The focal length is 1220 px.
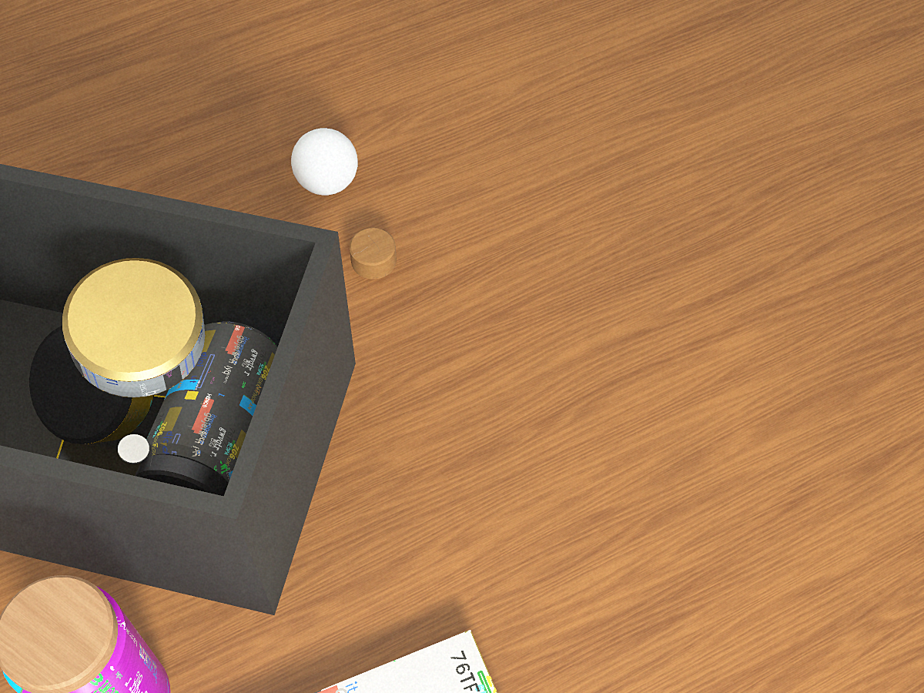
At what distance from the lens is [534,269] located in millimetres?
964

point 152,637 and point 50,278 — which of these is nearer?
point 152,637

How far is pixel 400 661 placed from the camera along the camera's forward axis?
78.2cm

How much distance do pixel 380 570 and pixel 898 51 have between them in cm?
65.6

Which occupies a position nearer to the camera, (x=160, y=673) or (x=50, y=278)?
(x=160, y=673)

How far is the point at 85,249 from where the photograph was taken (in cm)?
84.5

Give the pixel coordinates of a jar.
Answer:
(74, 642)

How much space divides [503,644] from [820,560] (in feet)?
0.749

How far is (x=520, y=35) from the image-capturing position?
1090 millimetres

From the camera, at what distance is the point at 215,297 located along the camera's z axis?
86.0 cm

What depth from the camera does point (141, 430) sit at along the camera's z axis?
87.8 centimetres

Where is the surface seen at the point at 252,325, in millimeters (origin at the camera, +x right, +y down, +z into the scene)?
(-151, -15, 882)

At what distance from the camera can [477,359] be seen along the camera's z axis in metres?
0.922

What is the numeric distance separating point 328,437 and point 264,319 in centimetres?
9.6

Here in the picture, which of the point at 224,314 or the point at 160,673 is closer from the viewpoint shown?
the point at 160,673

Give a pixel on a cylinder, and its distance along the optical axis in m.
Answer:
[373,253], 0.944 m

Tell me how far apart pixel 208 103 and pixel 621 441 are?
0.462 m

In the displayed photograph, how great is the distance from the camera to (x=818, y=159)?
102.3 centimetres

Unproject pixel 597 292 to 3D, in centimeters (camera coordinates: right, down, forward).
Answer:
(10.6, -4.2, 95.4)
